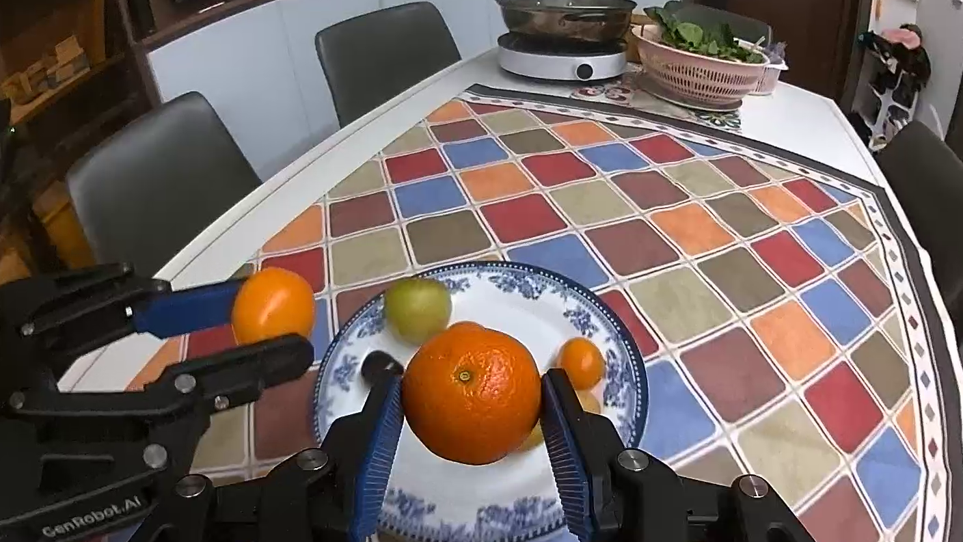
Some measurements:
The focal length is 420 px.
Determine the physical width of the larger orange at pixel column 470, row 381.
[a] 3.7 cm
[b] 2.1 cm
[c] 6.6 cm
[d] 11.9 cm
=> [a]
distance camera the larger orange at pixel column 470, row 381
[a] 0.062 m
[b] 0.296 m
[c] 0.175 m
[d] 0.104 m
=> [d]
